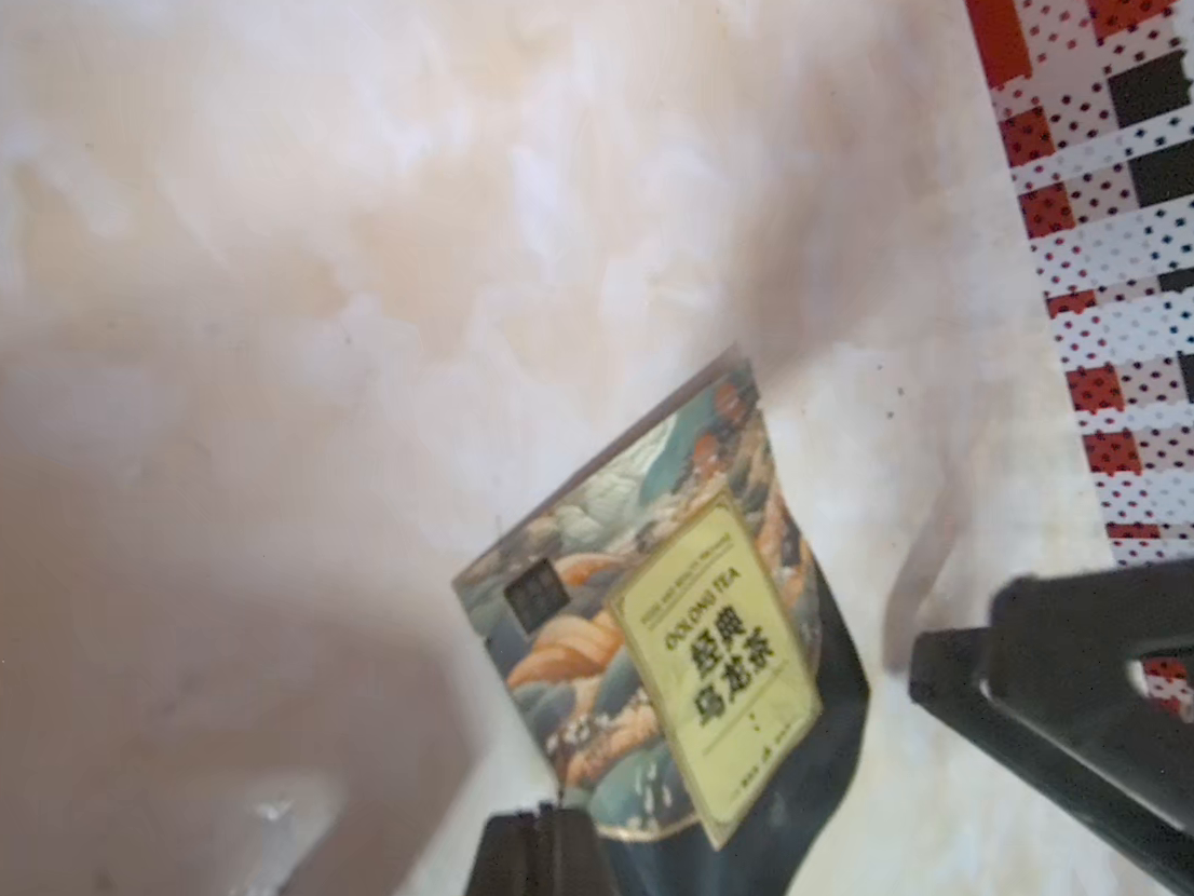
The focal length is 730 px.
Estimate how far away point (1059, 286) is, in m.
0.313
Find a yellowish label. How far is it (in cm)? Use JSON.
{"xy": [697, 605], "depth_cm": 14.1}
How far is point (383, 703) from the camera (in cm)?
10.3
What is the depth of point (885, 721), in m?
0.177
